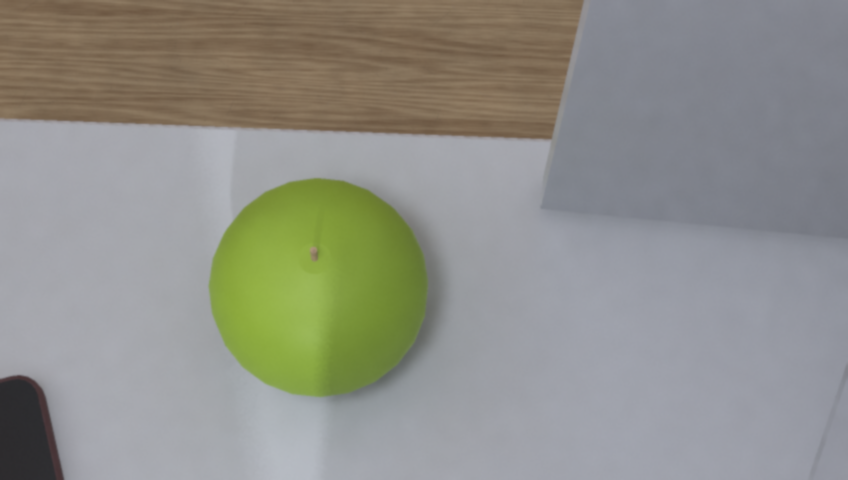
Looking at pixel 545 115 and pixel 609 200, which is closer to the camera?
pixel 609 200

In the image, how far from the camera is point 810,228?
72.9 centimetres

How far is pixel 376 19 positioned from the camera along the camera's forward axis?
1.45m

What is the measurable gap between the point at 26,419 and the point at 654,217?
0.26 m

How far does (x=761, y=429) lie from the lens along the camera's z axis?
71.6 centimetres

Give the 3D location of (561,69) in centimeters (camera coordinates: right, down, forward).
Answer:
(11.0, -13.6, 143.7)

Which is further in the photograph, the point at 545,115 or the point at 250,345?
the point at 545,115

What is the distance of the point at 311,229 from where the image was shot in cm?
65.8

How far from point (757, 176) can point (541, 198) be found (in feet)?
0.32

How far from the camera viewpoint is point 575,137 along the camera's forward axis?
2.160ft

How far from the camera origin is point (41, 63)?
1.43 m

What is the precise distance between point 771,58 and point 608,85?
59 mm

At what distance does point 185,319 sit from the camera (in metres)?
0.73

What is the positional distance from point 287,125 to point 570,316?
0.72m

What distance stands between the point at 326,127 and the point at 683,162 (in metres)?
0.77

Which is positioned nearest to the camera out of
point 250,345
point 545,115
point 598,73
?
point 598,73

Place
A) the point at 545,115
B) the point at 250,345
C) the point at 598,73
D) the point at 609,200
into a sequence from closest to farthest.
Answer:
the point at 598,73, the point at 250,345, the point at 609,200, the point at 545,115

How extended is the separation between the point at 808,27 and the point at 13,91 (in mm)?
980

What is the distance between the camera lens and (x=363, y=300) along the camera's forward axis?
0.66 metres

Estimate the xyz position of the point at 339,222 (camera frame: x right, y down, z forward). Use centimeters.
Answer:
(-3.1, -0.6, 66.0)

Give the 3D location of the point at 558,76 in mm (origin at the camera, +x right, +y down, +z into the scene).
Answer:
(107, -130, 1435)

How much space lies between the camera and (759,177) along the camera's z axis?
26.74 inches

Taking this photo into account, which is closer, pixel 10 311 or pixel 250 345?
pixel 250 345
